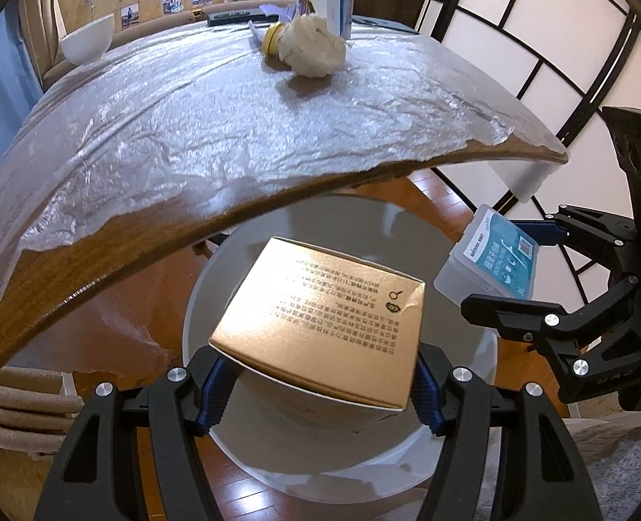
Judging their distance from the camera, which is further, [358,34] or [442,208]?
[442,208]

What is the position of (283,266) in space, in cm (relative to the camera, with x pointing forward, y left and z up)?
(8.5, 1.2, -0.2)

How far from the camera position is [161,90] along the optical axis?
147 millimetres

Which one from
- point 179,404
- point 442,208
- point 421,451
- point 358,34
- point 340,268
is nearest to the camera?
point 179,404

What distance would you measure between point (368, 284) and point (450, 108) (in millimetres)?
200

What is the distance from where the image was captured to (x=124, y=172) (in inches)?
4.17

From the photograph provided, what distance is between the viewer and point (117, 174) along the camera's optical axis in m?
0.105

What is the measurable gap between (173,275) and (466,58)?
4.622 feet

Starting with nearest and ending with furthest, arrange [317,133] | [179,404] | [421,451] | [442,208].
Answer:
[179,404]
[317,133]
[421,451]
[442,208]

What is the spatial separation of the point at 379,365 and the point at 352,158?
0.103 meters

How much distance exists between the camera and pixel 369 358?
6.7 cm

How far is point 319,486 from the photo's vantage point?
154 millimetres

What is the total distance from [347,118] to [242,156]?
0.071 m

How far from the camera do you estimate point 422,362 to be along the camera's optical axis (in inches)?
3.28

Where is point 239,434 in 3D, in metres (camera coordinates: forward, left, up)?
(0.162, 0.060, -0.130)

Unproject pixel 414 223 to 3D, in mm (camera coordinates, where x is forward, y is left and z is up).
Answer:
(257, -96, 37)

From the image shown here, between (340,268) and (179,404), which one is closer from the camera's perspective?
(179,404)

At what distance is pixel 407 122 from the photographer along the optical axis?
15.8 centimetres

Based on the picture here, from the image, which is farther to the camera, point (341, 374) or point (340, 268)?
point (340, 268)

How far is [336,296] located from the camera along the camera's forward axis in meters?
0.079

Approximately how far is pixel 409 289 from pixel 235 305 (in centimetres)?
5.5

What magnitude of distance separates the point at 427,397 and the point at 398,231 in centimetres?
20.5

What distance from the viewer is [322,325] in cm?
7.3
